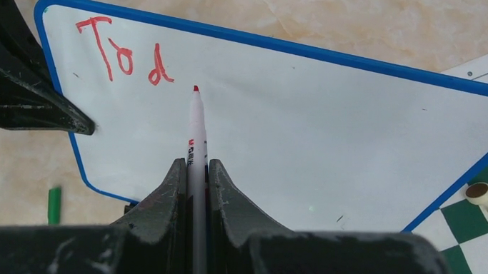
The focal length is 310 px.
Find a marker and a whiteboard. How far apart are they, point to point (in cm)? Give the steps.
Marker: at (197, 140), depth: about 14.8 cm
Whiteboard: at (351, 137), depth: about 20.0 cm
Difference across the image: about 9.8 cm
Depth difference = 20.0 - 14.8 = 5.2 cm
Distance = sqrt(difference across the image^2 + depth difference^2) = sqrt(9.8^2 + 5.2^2) = 11.1 cm
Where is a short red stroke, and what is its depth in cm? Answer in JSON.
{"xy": [157, 73], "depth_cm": 20.7}
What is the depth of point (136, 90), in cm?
22.2
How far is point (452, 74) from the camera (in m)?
0.330
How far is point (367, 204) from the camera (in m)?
0.239
